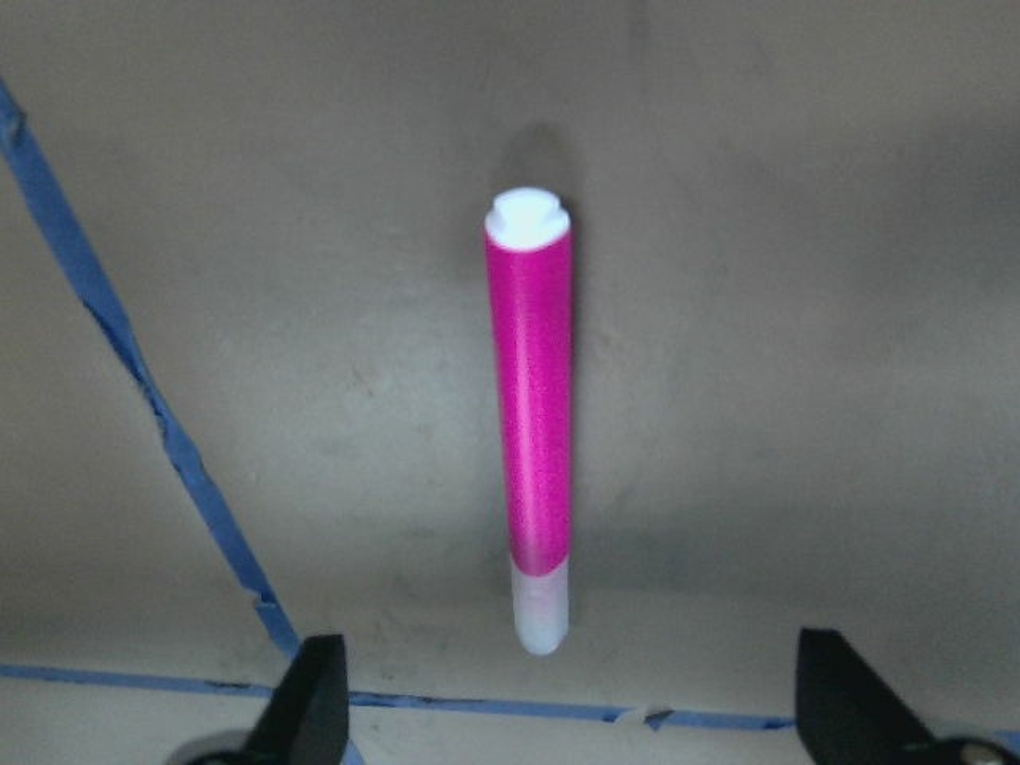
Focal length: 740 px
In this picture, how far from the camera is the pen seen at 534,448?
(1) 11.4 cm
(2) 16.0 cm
2
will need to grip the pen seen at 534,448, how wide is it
1.5 cm
